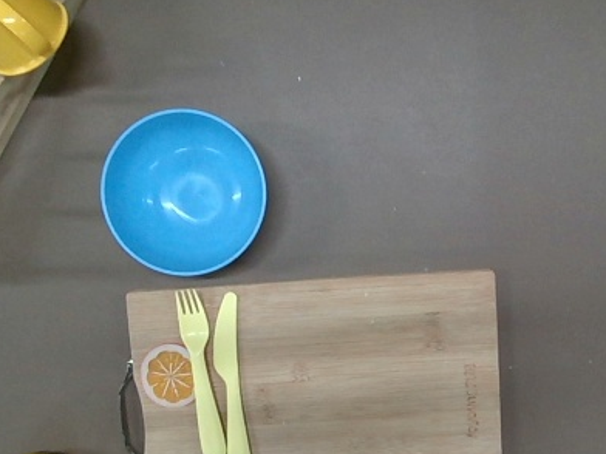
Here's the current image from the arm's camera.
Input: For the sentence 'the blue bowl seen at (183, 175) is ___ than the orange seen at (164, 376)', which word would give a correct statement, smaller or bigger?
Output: bigger
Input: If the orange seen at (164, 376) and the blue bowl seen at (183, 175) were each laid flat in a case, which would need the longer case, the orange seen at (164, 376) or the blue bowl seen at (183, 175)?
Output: the blue bowl
